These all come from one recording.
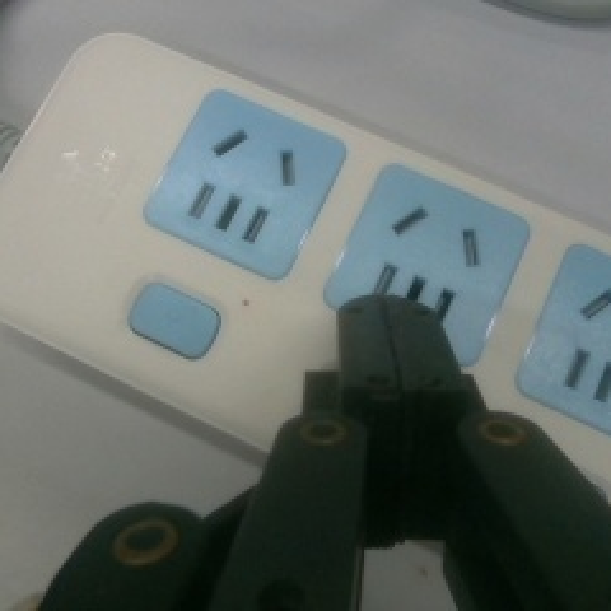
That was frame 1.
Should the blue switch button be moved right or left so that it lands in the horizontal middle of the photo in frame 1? Right.
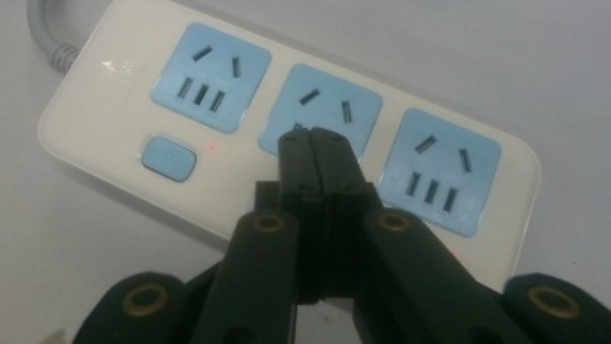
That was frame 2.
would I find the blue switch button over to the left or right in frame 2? Left.
